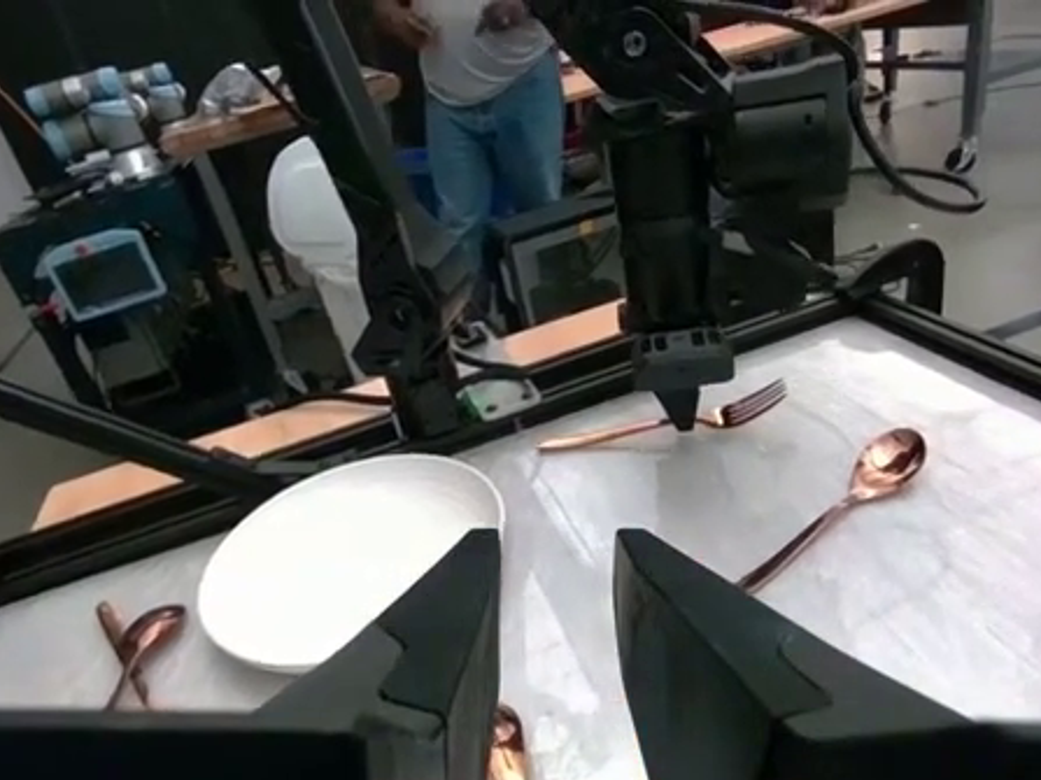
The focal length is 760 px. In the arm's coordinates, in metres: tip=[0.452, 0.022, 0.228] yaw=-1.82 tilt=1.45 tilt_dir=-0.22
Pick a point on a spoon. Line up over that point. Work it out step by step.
Spoon: pixel (890, 462)
Where the gripper would land: below the picture
Error right in the picture ≈ 0.173 m
Error up in the picture ≈ 0.292 m
Picture right, in the arm's axes = (cos(yaw), sin(yaw)) = (cos(-1.82), sin(-1.82)) = (-0.247, -0.969)
Picture up, in the arm's axes = (-sin(yaw), cos(yaw)) = (0.969, -0.247)
Move = error right × picture right + error up × picture up = 0.173 × (-0.247, -0.969) + 0.292 × (0.969, -0.247) = (0.240, -0.240) m
Target = tip + move = (0.452, 0.022) + (0.240, -0.240) = (0.692, -0.218) m
Length of the move = √(0.240² + (-0.240)²) = 0.339 m
Lined up already (within 0.02 m)? 0.339 ≥ 0.02, so no
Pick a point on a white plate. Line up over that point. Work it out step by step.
White plate: pixel (327, 555)
Where the gripper would land: below the picture
Error right in the picture ≈ -0.181 m
Error up in the picture ≈ 0.312 m
Picture right, in the arm's axes = (cos(yaw), sin(yaw)) = (cos(-1.82), sin(-1.82)) = (-0.247, -0.969)
Picture up, in the arm's axes = (-sin(yaw), cos(yaw)) = (0.969, -0.247)
Move = error right × picture right + error up × picture up = -0.181 × (-0.247, -0.969) + 0.312 × (0.969, -0.247) = (0.347, 0.098) m
Target = tip + move = (0.452, 0.022) + (0.347, 0.098) = (0.799, 0.120) m
Length of the move = √(0.347² + 0.098²) = 0.361 m
Lined up already (within 0.02 m)? 0.361 ≥ 0.02, so no
